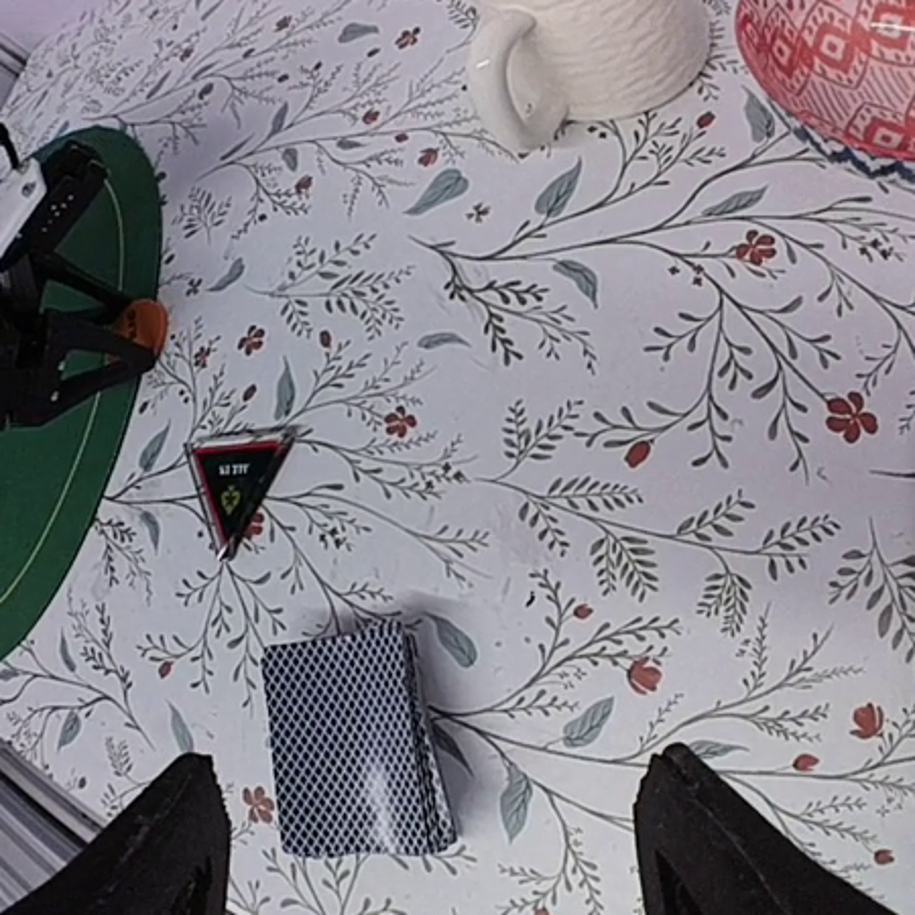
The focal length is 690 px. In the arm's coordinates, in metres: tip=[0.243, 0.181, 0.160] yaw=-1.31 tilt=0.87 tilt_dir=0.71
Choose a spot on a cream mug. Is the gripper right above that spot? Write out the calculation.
Cream mug: pixel (588, 35)
Going straight down, the gripper lands at: (630, 701)
Offset right in the picture ≈ 0.028 m, after correcting for the viewing angle (in raw pixels, the point is left of the landing spot)
Offset up in the picture ≈ 0.239 m
Picture right, in the arm's axes = (cos(yaw), sin(yaw)) = (cos(-1.31), sin(-1.31)) = (0.258, -0.966)
Picture up, in the arm's axes = (-sin(yaw), cos(yaw)) = (0.966, 0.258)
Move = offset right × picture right + offset up × picture up = 0.028 × (0.258, -0.966) + 0.239 × (0.966, 0.258) = (0.238, 0.035) m
Target = tip + move = (0.243, 0.181) + (0.238, 0.035) = (0.481, 0.216) m
Distance to move = √(0.238² + 0.035²) = 0.241 m
Lined up (within 0.02 m)? 0.241 ≥ 0.02, so no
